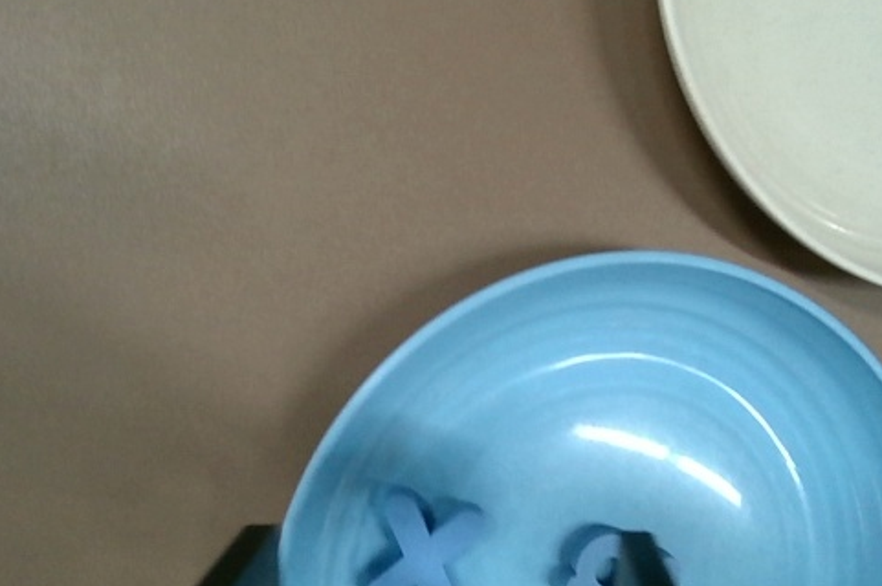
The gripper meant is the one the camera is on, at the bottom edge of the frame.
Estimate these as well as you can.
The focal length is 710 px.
Report fingertip-to-blue plate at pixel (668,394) range.
8.7 centimeters
